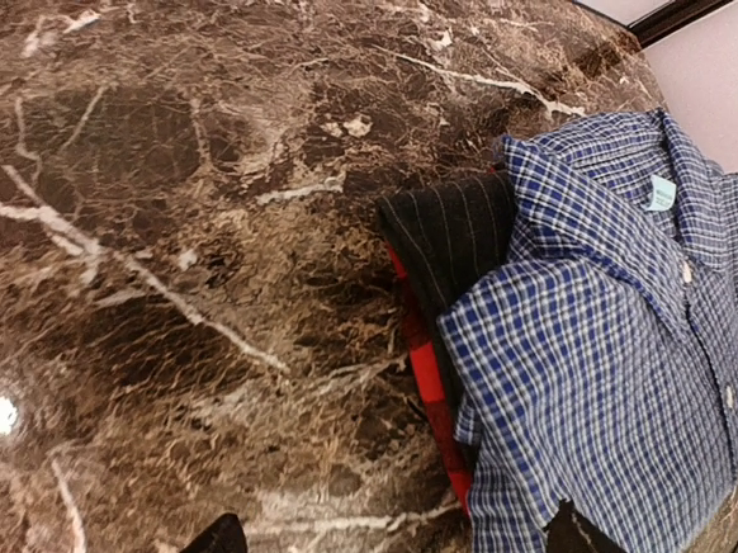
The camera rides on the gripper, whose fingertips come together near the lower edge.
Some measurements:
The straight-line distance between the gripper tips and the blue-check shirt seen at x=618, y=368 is 4.3 in.
